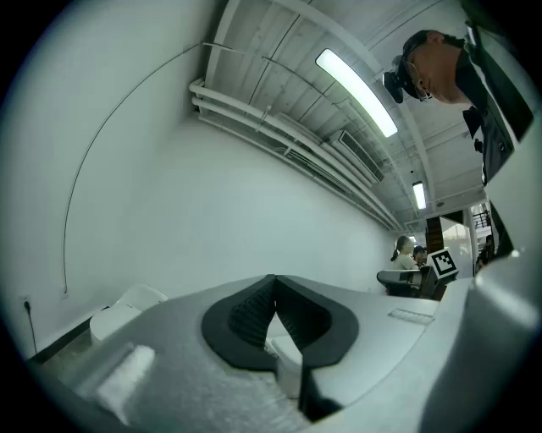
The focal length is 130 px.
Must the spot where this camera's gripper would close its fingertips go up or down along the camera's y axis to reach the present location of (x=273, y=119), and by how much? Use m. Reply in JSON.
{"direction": "up", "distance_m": 1.111}

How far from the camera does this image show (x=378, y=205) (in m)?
2.369

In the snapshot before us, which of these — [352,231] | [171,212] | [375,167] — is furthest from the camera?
[352,231]

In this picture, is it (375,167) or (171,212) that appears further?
(375,167)

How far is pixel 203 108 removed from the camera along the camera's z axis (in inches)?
46.84

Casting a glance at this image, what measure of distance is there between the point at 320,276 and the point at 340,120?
6.958 ft

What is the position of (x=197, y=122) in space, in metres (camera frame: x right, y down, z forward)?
(-0.972, -1.234, 1.333)

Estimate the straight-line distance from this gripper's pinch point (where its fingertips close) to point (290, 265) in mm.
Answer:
1520

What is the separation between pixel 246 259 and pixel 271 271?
32.4 centimetres

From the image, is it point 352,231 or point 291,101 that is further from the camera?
point 352,231

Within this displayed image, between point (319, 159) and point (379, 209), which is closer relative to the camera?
point (319, 159)

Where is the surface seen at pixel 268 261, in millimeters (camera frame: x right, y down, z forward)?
(-29, 524, 1391)

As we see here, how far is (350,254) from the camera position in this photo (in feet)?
6.841

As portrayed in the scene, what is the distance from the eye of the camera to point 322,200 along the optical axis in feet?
6.641

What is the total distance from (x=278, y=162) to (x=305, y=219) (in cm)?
90.3

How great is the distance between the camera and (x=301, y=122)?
1467mm

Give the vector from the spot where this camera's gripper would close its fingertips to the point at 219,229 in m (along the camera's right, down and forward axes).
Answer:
(-0.528, 0.091, 1.125)

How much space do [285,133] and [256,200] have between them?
929 mm

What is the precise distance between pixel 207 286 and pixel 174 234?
57.8cm

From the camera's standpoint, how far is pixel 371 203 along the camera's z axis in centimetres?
224.5

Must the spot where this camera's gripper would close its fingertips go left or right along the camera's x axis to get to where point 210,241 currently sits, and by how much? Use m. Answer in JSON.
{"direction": "left", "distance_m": 0.604}

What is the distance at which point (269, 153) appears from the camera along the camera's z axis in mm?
1740

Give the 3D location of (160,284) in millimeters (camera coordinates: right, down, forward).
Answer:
(-1007, 631, 862)

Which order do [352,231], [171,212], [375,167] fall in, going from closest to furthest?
[171,212] < [375,167] < [352,231]

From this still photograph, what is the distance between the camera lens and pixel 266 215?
1506 mm

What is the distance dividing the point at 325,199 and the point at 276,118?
1.450 m

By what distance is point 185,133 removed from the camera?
1.239m
